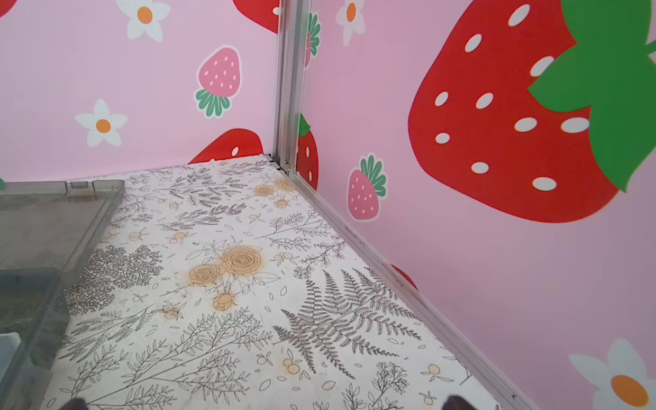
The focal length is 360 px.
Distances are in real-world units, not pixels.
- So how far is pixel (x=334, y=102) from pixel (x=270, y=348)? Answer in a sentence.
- The direct distance between pixel (x=334, y=102) and pixel (x=270, y=348) works out to 32.9 cm.
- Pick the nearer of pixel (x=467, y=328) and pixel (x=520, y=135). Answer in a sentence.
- Between pixel (x=467, y=328) and pixel (x=520, y=135), the one more in the foreground is pixel (x=520, y=135).
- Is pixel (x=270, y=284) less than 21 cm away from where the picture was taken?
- Nope
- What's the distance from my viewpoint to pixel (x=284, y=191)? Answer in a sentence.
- The distance between the lens and pixel (x=284, y=191) is 47.6 cm.
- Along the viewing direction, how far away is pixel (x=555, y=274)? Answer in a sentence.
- The range from the camera to pixel (x=555, y=274) is 29.1 cm.
